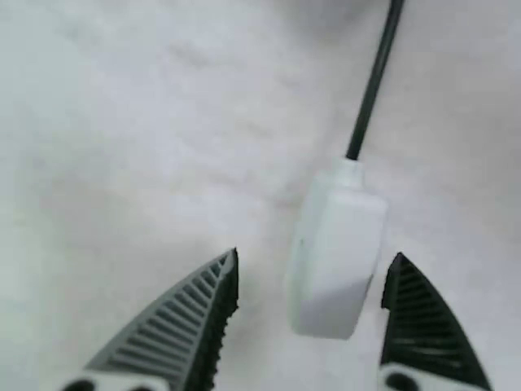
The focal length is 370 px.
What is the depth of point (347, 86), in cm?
12.1
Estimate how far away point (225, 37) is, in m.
0.121
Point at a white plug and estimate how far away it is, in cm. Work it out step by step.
Position in the image: (337, 239)
Endpoints: (317, 336), (354, 161)
Apparent size = sqrt((354 - 317)^2 + (336 - 161)^2) = 179 px
True size: about 5.6 cm
Distance from the camera = focal length * true size / apparent size = 370 * 5.6 / 179 = 11.6 cm
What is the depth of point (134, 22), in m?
0.124
